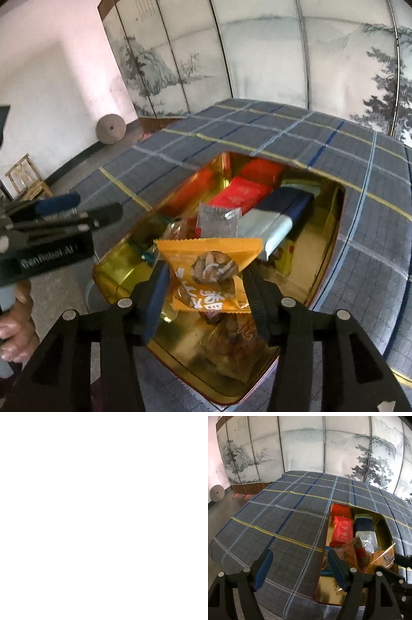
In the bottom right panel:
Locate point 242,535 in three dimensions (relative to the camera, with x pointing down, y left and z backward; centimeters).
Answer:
(4.9, 19.5, -22.6)

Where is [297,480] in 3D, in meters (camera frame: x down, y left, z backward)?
(-0.207, 0.063, -0.504)

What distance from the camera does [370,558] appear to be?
0.136 meters

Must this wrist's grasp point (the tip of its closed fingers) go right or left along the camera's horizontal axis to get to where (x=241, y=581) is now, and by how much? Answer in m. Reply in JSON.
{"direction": "left", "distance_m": 0.038}

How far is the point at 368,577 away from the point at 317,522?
0.216 metres

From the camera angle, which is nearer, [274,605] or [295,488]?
[274,605]

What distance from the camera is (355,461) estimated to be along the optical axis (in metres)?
0.824

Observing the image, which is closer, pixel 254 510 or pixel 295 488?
pixel 254 510

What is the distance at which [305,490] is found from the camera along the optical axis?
1.362 ft

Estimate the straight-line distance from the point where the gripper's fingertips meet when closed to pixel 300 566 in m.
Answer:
0.076

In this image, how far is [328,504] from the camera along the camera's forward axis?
1.114 feet

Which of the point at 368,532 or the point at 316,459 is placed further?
the point at 316,459

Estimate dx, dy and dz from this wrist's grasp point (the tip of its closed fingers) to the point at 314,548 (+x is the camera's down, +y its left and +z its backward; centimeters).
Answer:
(2.6, -2.6, -8.4)

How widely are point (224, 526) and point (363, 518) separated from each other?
47.2 cm

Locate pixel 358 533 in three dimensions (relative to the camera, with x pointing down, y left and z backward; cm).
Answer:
(3.5, -11.9, -20.9)

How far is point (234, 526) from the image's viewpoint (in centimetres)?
24.9

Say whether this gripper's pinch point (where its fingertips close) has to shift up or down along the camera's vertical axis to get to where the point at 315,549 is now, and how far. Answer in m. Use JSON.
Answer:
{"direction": "down", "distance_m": 0.028}

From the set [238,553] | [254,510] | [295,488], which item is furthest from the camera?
[295,488]

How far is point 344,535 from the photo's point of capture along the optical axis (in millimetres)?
221

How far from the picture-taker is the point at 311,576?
16.3 cm

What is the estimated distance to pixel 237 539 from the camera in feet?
0.700

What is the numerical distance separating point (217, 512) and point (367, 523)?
234.9cm

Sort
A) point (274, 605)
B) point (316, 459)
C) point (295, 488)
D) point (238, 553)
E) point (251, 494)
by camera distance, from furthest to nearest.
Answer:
point (251, 494), point (316, 459), point (295, 488), point (238, 553), point (274, 605)

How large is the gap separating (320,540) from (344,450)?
1.011 m

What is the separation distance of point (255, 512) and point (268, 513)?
6.0cm

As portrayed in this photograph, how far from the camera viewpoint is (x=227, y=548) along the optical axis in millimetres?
188

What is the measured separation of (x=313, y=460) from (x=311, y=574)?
43.99 inches
